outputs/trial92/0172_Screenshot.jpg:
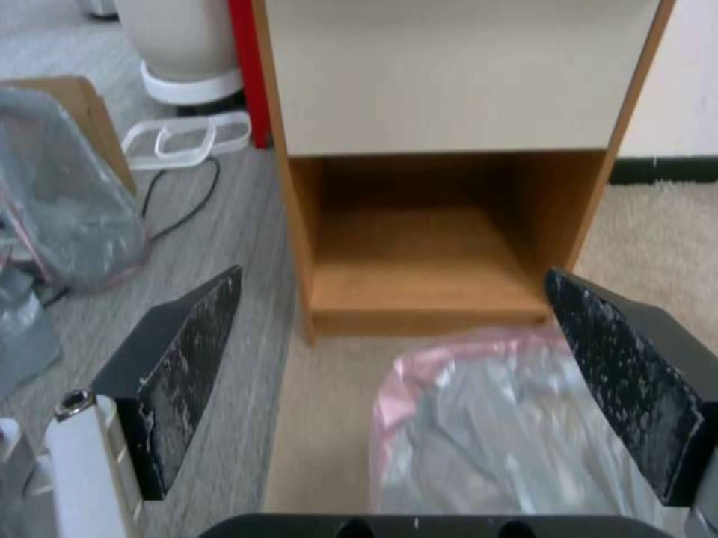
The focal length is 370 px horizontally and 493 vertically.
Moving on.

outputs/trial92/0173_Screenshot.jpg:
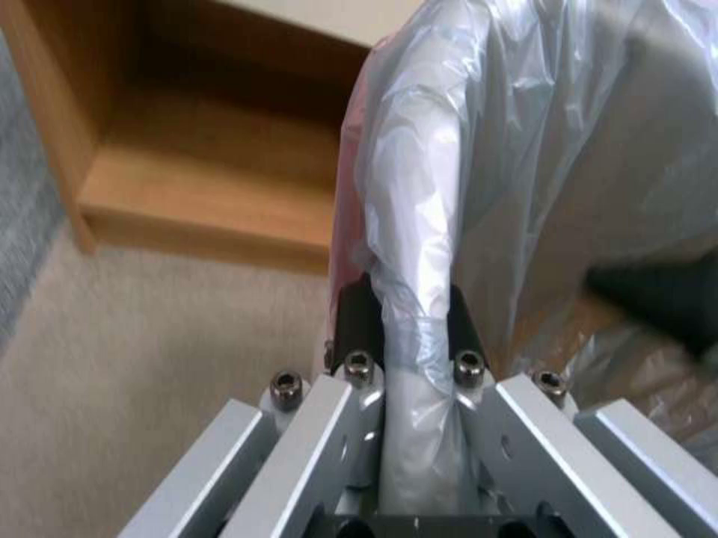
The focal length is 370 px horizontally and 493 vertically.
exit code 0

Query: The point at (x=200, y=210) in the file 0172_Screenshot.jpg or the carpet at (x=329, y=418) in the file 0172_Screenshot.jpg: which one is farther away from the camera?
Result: point at (x=200, y=210) in the file 0172_Screenshot.jpg
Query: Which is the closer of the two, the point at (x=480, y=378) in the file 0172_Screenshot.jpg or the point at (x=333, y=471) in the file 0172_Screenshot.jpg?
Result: point at (x=480, y=378) in the file 0172_Screenshot.jpg
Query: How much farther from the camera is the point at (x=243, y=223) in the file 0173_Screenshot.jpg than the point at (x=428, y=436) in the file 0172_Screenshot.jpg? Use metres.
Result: 0.234
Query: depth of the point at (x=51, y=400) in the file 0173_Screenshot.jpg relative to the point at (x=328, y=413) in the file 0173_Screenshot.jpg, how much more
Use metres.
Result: 0.287
